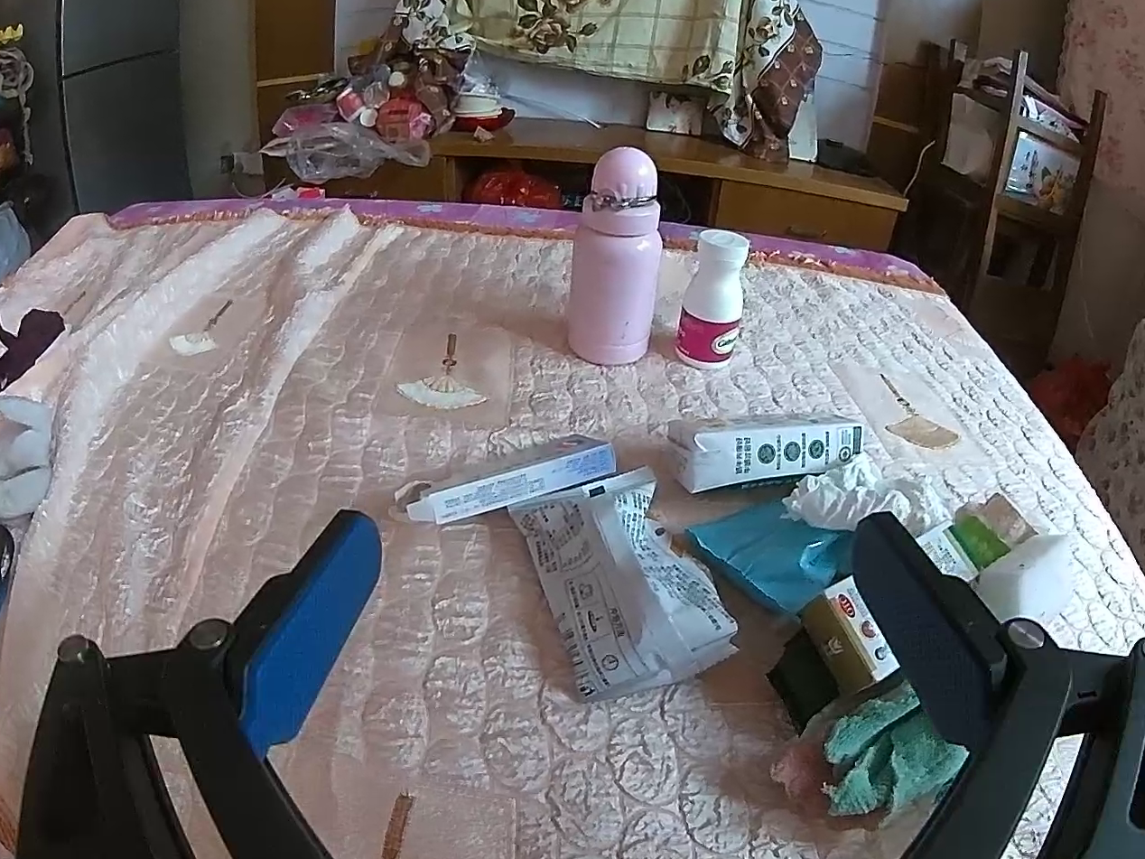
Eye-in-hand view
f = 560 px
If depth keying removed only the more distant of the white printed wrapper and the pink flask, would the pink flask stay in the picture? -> No.
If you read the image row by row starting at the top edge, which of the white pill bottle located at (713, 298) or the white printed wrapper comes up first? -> The white pill bottle.
